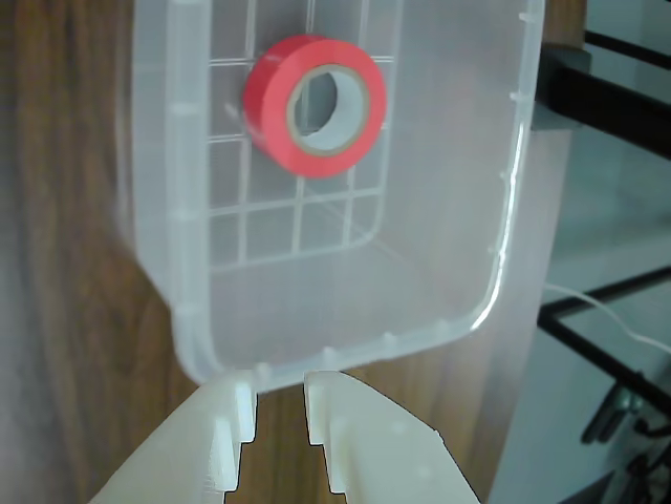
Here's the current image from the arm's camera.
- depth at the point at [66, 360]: 23 cm
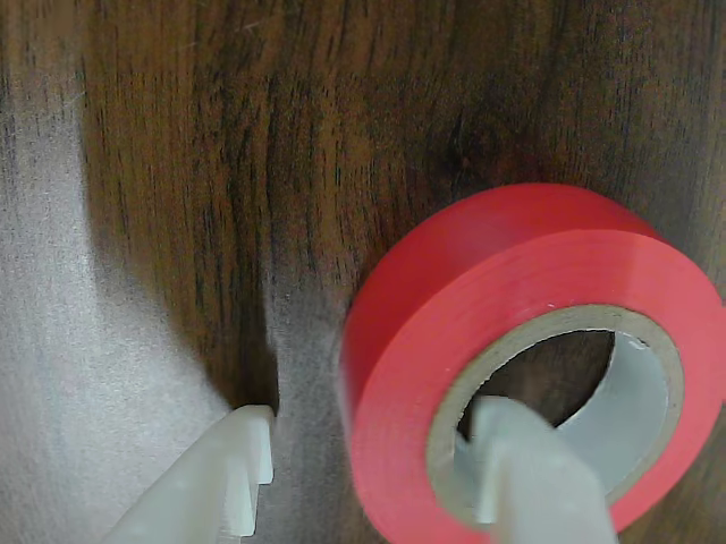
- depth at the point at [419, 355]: 7 cm
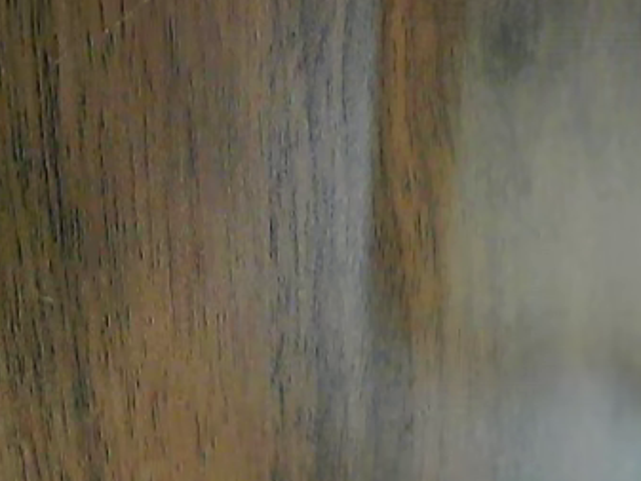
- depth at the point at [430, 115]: 13 cm
